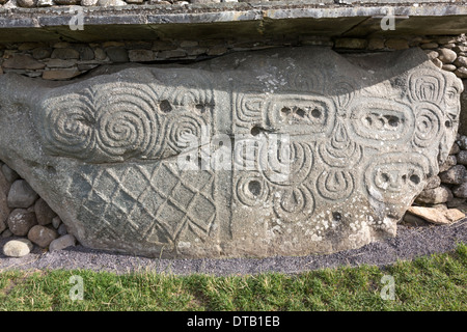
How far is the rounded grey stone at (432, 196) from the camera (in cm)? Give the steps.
Endpoints: (415, 200), (451, 192)
True size ~ 39.3 cm
Size in pixels = sqrt((451 - 415)**2 + (200 - 192)**2) = 37 px
Focal length ~ 380 px
Depth = focal length * true size / size in pixels = 380 * 39.3 / 37 = 403.6 cm
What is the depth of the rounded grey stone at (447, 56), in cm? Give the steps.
Endpoints: (438, 56), (457, 56)
True size ~ 19.1 cm
Size in pixels = 457 - 438 = 19 px
Depth = focal length * true size / size in pixels = 380 * 19.1 / 19 = 382.0 cm
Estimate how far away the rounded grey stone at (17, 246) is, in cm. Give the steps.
Endpoints: (2, 248), (32, 247)
True size ~ 27.8 cm
Size in pixels = sqrt((32 - 2)**2 + (248 - 247)**2) = 30 px
Depth = focal length * true size / size in pixels = 380 * 27.8 / 30 = 352.1 cm
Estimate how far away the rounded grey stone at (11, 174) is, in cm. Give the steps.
Endpoints: (1, 164), (15, 180)
True size ~ 20.5 cm
Size in pixels = sqrt((15 - 1)**2 + (180 - 164)**2) = 21 px
Depth = focal length * true size / size in pixels = 380 * 20.5 / 21 = 371.0 cm
